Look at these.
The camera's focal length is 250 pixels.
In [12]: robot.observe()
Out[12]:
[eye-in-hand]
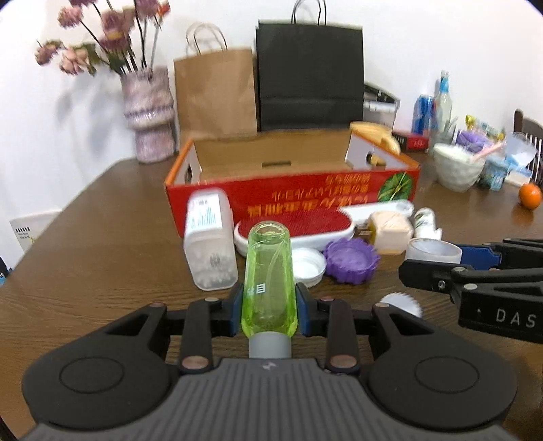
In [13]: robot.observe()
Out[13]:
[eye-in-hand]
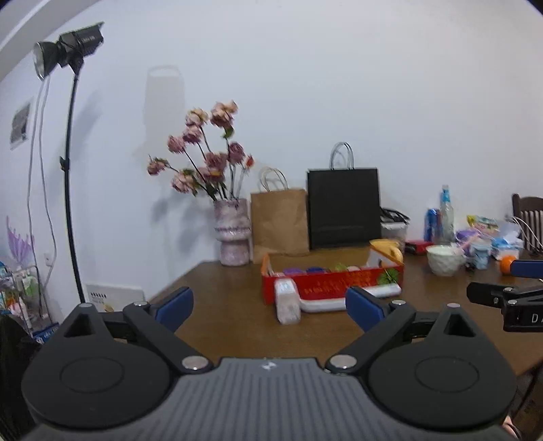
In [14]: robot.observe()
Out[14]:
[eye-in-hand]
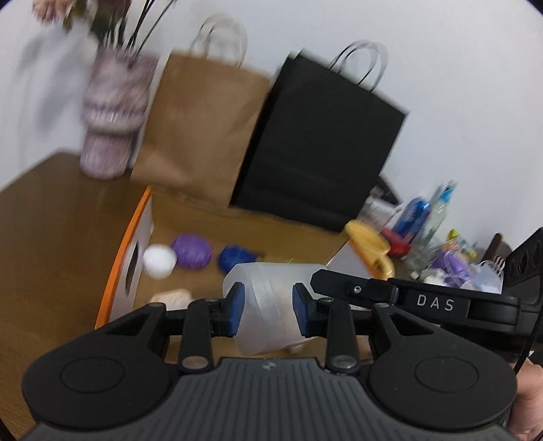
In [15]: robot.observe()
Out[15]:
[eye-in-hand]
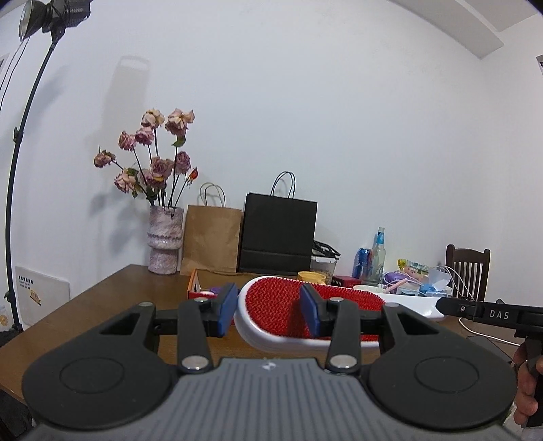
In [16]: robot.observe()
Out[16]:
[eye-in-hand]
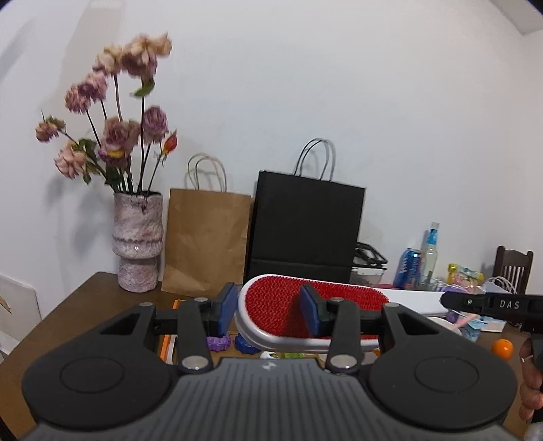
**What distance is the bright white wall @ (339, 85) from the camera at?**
Approx. 62.8 cm

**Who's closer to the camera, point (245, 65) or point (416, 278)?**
Point (245, 65)

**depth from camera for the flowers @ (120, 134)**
Approx. 38.7 cm

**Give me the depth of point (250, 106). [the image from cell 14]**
Approx. 42.5 cm

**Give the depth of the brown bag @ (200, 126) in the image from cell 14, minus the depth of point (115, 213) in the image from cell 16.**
-8.1 cm

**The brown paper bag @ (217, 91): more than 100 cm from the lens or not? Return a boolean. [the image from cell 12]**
False

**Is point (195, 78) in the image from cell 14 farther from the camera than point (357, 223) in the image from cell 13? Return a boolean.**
False

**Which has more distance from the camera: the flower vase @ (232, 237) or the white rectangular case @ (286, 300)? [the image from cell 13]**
The flower vase

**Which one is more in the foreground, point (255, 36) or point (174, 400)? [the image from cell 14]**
Point (174, 400)

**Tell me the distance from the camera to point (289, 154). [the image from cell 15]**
Approx. 100.2 cm

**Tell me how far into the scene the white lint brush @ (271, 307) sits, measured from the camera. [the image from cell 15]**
Approx. 13.9 cm

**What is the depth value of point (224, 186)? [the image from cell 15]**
Approx. 97.0 cm

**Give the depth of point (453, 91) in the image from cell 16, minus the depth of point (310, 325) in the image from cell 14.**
57.1 cm

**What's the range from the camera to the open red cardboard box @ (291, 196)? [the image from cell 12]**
Approx. 29.0 cm

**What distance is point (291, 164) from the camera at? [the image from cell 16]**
Approx. 65.7 cm

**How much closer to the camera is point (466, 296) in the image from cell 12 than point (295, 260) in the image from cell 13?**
67.2 cm

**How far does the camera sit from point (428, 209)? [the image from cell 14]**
Approx. 63.7 cm

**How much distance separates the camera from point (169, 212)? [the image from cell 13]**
Approx. 103.7 cm

